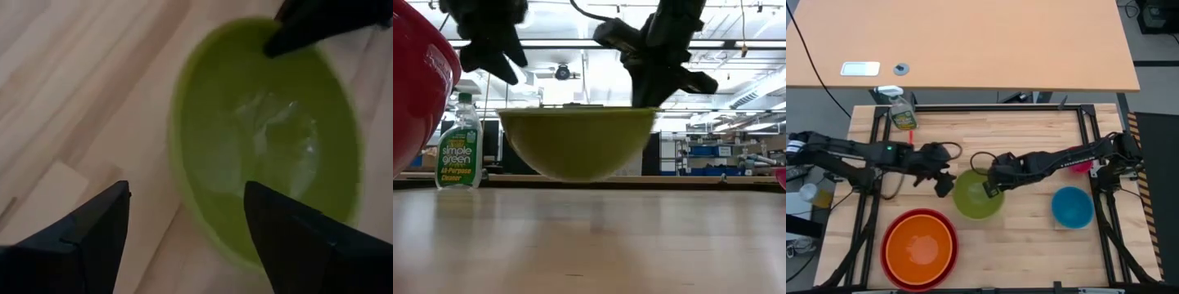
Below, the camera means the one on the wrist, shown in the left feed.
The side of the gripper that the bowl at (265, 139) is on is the right.
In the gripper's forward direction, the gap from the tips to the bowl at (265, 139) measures 12.9 centimetres.
